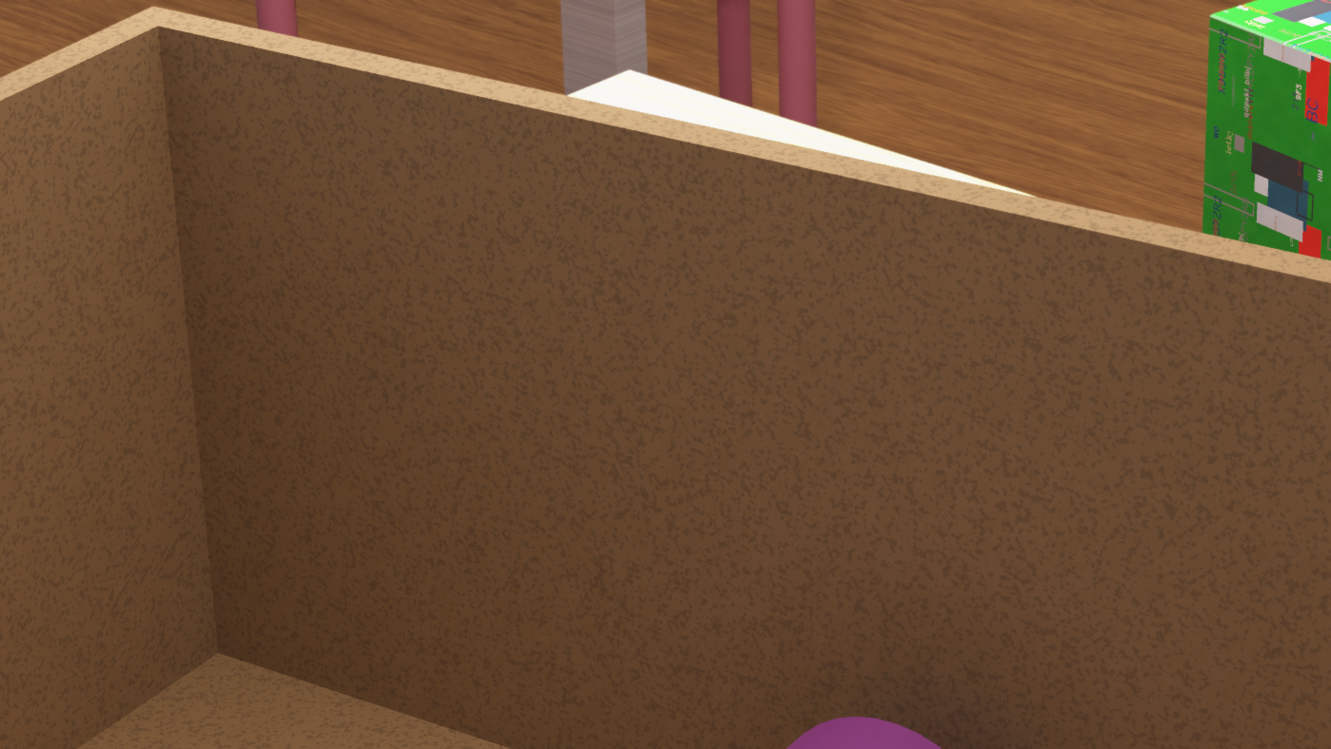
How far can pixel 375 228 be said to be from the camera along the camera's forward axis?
1.103 meters

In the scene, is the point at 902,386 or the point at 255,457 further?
the point at 255,457

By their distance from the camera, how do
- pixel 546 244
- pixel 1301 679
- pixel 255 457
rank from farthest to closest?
pixel 255 457, pixel 546 244, pixel 1301 679

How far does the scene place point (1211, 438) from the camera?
96.6cm

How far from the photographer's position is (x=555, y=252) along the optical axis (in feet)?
3.502

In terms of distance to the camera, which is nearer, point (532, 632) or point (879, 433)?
point (879, 433)

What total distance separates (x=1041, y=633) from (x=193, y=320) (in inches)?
11.78

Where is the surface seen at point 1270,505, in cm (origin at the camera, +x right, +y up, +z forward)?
(15.6, -3.4, 96.4)

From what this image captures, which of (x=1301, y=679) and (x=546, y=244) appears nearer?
(x=1301, y=679)

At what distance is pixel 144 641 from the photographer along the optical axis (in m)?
1.181

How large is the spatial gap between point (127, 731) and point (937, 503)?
29.5 cm

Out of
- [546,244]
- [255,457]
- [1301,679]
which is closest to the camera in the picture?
[1301,679]

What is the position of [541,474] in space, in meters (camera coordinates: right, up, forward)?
(-0.037, -0.030, 1.104)

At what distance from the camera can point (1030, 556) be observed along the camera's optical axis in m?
1.014

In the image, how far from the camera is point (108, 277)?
1.127m

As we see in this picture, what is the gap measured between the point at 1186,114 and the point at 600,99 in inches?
72.26

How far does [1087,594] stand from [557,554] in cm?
18.0

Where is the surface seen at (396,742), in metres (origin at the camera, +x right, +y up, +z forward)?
(-0.084, -0.115, 1.161)

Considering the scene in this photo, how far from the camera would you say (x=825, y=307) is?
1020mm

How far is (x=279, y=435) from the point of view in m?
1.160

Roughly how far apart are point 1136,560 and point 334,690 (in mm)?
308

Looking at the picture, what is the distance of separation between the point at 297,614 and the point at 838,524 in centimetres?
21.9

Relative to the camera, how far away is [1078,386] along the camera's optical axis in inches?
38.72
